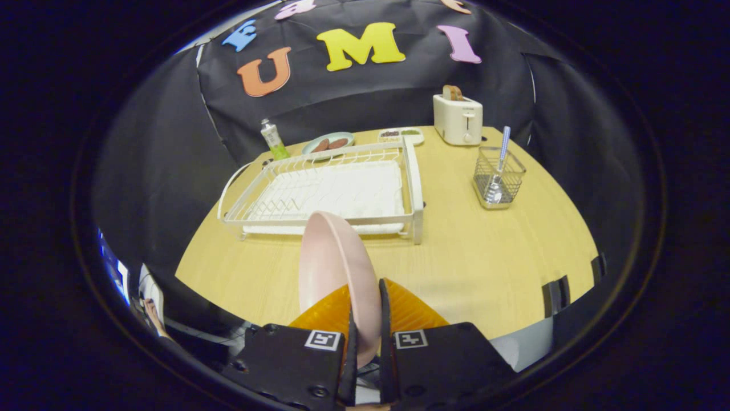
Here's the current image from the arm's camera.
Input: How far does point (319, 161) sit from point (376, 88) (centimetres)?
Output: 47.3
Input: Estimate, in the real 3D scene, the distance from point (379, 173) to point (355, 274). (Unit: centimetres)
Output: 37.3
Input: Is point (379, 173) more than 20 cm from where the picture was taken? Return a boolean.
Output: True
